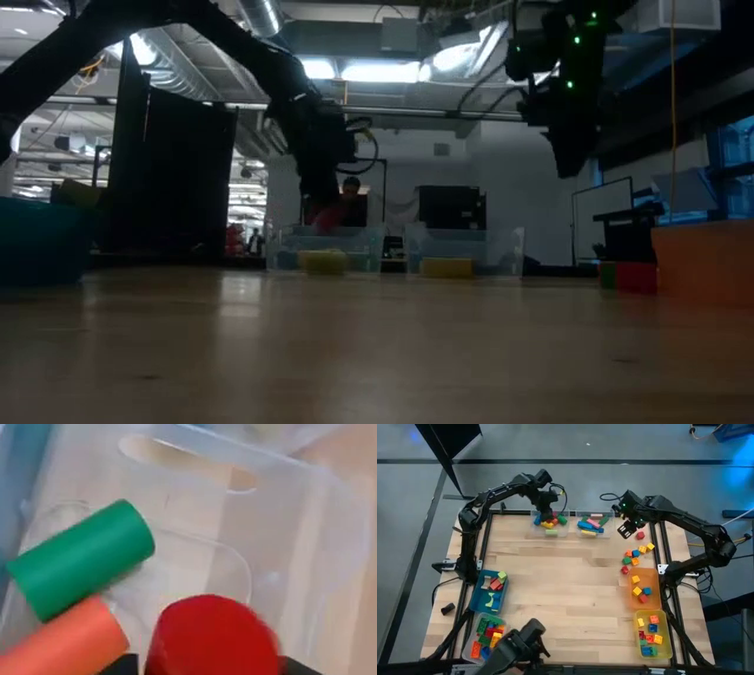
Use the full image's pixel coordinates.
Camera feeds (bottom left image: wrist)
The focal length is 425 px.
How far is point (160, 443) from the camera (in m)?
0.227
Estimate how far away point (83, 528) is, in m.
0.181
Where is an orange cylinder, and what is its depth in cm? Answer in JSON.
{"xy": [51, 660], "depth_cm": 17.4}
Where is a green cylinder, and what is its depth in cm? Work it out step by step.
Location: (81, 558)
Opposite edges: (22, 594), (147, 524)
Size in pixels = √((147 - 22)² + (594 - 524)²) = 143 px
Actual size ≈ 6.0 cm
Distance from the camera = focal length × actual size / size in pixels = 425 × 6.0 / 143 = 17.8 cm
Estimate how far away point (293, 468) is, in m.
0.243
